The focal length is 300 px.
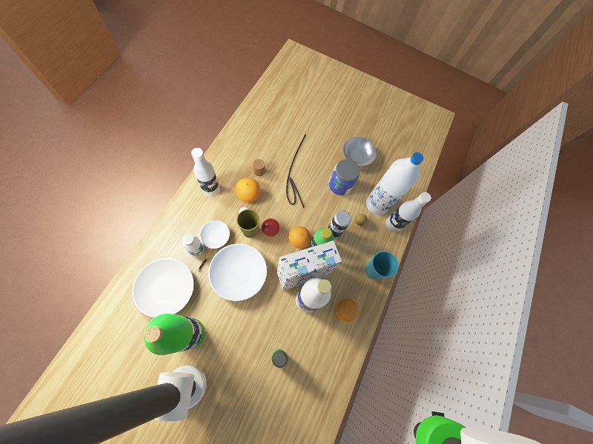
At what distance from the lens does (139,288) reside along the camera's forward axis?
2.941 ft

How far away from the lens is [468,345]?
923mm

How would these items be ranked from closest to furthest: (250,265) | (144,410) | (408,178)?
(144,410) < (408,178) < (250,265)

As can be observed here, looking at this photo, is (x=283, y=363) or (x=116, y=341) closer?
(x=283, y=363)

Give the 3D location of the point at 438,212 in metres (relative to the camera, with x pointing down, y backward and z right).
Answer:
(-0.057, -1.722, 0.812)

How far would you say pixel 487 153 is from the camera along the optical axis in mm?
1867

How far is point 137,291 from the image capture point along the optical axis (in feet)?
2.914

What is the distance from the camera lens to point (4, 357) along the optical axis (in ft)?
4.912

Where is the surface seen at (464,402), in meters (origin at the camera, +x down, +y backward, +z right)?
(0.496, -0.825, 0.460)

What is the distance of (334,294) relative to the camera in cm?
96.7

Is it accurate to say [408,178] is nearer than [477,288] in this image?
Yes

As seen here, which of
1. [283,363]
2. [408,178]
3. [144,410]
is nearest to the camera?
[144,410]

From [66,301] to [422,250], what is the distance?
1.951 m

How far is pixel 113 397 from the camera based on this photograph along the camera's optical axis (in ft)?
1.700

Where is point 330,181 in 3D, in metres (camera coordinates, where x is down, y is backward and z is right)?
(-0.144, -1.072, 0.120)

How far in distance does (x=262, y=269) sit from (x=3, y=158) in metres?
2.003

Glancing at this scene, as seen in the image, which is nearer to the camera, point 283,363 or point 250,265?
point 283,363

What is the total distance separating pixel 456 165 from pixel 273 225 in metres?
1.747

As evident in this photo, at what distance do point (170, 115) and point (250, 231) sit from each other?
156.7 centimetres

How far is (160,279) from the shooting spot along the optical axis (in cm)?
93.0

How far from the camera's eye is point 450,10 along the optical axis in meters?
2.183

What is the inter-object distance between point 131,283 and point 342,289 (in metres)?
0.655

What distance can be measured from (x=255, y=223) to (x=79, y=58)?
6.258 feet
